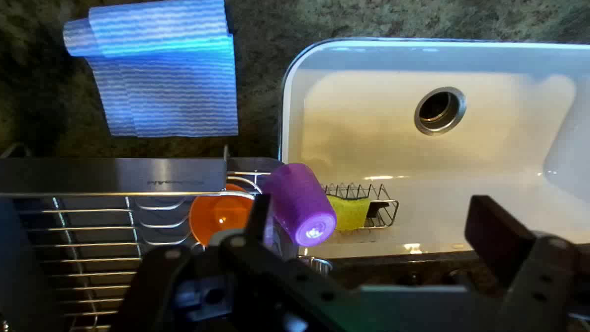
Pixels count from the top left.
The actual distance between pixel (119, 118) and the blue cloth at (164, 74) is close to 8.5 cm.
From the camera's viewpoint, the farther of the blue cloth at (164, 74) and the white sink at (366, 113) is the white sink.
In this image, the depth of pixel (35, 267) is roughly 50.0 cm.
